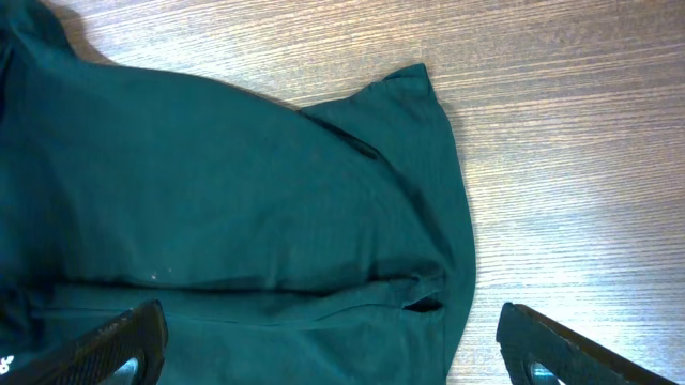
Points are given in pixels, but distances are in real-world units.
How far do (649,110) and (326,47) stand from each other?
9.78 inches

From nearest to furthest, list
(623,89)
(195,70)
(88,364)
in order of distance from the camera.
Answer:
(88,364) → (623,89) → (195,70)

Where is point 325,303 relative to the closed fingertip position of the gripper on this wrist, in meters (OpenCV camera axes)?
(-0.011, 0.058, 0.194)

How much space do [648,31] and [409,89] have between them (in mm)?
176

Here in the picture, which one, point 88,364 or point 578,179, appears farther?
point 578,179

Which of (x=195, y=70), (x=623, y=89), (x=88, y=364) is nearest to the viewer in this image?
(x=88, y=364)

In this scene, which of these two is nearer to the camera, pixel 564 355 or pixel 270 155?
pixel 564 355

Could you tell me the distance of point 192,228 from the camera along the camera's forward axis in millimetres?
311

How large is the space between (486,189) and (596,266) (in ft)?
0.328

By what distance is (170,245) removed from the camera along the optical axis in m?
0.315

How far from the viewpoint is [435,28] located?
275 mm

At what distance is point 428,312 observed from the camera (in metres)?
0.277

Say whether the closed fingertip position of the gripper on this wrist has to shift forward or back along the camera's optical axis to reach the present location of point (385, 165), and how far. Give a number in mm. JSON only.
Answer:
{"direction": "forward", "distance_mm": 185}

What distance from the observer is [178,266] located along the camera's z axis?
1.029 feet

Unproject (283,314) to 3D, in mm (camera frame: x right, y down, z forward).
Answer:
(-47, 104, 292)

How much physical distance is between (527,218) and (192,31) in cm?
32.4

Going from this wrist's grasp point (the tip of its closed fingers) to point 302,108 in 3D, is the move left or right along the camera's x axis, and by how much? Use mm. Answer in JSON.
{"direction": "left", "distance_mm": 31}

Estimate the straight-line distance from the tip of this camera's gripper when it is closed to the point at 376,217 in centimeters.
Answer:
19.3

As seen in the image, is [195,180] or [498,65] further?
[195,180]

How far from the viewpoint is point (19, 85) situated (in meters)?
0.322

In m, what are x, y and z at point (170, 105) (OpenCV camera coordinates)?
(-0.152, -0.078, 0.311)

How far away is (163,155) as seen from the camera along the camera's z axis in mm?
315

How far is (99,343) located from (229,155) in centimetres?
24.9

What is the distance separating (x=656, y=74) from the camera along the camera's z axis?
252 mm

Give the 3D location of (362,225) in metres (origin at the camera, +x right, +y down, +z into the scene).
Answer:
(0.019, 0.028, 0.287)

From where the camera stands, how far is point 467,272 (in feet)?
0.897

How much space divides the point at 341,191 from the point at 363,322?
109mm
